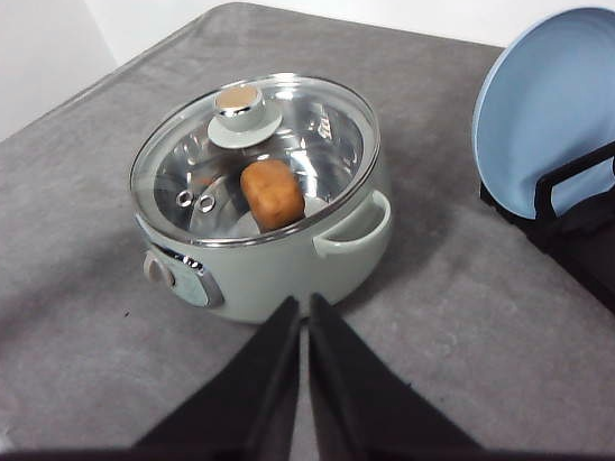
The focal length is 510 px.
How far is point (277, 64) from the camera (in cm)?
86.2
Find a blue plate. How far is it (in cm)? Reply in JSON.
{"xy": [568, 90], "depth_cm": 48.9}
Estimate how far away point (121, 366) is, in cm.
49.8
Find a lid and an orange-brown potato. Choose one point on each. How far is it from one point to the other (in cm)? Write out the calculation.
Lid: at (304, 121), depth ≈ 54.5 cm
Orange-brown potato: at (272, 191), depth ≈ 49.0 cm
Gap across the image ≈ 8.1 cm
Depth gap = 54.5 - 49.0 = 5.5 cm
Straight-line distance = √(gap across the image² + depth gap²) = √(8.1² + 5.5²) = 9.8 cm
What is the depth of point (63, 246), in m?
0.64
